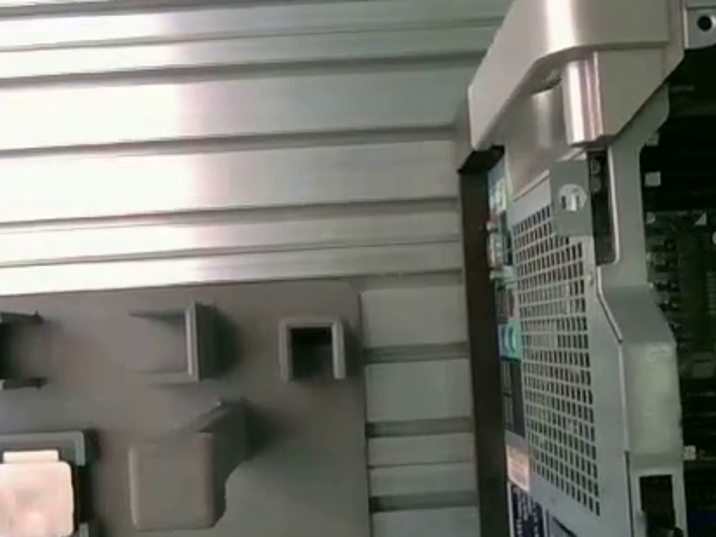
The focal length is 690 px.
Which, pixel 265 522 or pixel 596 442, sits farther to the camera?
pixel 265 522

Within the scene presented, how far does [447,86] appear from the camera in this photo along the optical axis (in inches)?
15.20

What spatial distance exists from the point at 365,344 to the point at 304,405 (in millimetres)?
46

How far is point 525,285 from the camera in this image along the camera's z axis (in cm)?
30.5

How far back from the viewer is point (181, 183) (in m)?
0.376

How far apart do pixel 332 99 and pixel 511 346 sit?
164 millimetres

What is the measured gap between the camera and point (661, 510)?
0.200 m

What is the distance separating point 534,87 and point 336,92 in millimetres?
161

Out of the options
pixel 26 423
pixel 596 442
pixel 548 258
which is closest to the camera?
pixel 596 442

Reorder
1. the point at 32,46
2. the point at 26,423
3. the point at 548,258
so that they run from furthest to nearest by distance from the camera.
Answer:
the point at 32,46
the point at 26,423
the point at 548,258

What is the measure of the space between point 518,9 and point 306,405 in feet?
0.711

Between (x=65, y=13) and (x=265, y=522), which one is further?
(x=65, y=13)

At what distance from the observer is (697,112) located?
1.187ft

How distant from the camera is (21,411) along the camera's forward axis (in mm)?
355

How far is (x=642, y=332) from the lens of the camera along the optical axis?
0.206 metres

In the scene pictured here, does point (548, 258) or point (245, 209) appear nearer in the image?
point (548, 258)

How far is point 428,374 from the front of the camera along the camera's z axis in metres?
0.371

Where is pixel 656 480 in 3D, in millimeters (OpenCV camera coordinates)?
(88, 62, 201)

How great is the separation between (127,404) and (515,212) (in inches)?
8.62

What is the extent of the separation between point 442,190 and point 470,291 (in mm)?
60

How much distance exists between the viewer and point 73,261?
37.1 cm

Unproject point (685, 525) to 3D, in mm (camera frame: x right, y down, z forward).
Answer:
(97, 76, 200)

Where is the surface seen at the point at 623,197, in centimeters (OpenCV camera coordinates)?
(8.4, -2.3, 22.4)
